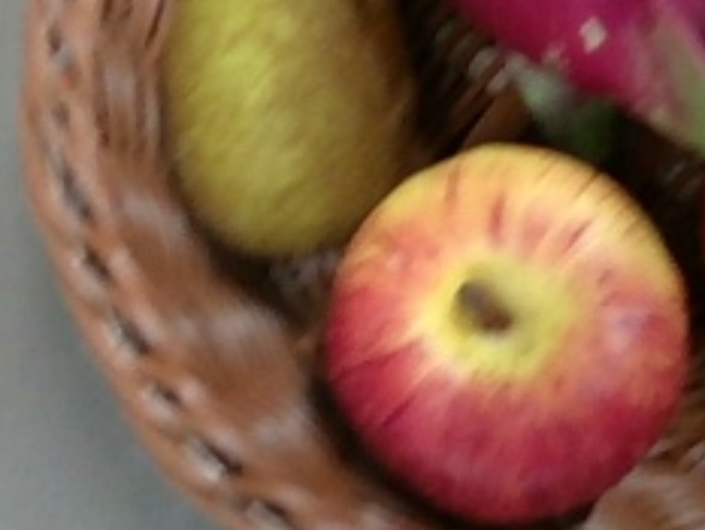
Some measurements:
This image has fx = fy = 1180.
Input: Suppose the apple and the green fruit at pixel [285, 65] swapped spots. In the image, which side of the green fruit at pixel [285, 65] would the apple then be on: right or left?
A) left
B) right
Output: A)
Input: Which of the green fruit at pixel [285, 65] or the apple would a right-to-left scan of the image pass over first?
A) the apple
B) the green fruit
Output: A)
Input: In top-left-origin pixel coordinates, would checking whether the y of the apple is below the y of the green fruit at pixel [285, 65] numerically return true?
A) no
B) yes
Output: A)
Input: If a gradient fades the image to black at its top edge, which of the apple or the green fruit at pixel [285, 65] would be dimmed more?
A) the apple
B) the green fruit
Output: B)
